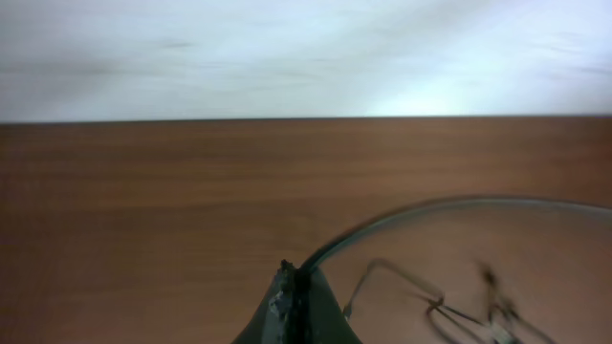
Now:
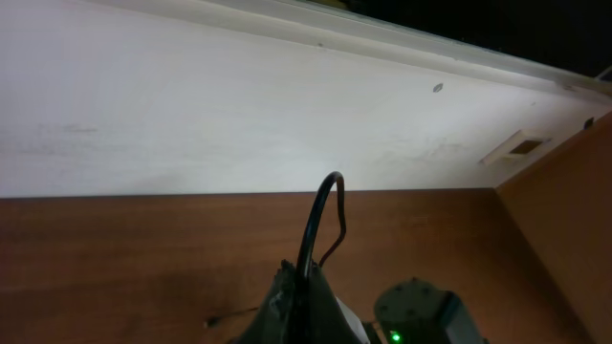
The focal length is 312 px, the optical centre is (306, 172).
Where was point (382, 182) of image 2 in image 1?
[531, 107]
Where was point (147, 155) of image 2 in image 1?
[251, 73]
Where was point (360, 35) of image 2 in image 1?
out of view
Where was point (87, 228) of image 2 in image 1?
[200, 151]
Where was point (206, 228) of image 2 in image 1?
[312, 156]
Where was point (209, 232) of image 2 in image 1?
[316, 160]
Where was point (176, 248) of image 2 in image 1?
[283, 175]
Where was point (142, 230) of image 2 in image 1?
[250, 155]
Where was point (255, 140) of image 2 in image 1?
[372, 51]
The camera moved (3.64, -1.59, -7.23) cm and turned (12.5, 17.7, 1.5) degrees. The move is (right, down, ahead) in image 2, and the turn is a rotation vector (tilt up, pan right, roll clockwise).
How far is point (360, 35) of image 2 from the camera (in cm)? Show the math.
In image 1: out of view, so can't triangulate
Depth ~ 41.9 cm
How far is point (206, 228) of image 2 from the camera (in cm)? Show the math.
In image 1: (312, 156)
Lens distortion: small
Without the rotation = (312, 156) rotated by (-12.5, -17.7, -1.5) degrees = (213, 227)
Disparity in x = 213 - 206 = 7 px, too small to triangulate
Depth ~ 58.4 cm
